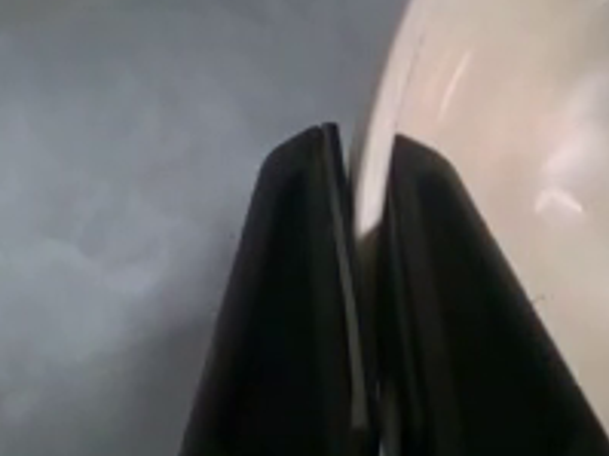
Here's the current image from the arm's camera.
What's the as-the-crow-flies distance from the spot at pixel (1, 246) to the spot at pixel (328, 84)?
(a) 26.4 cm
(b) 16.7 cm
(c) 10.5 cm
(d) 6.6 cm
a
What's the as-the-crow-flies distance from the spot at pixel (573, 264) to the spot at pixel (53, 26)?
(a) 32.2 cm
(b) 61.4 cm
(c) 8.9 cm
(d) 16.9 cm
b
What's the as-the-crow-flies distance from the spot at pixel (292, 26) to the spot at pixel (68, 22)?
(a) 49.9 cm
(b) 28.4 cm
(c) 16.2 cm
c
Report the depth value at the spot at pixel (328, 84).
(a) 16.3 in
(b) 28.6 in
b
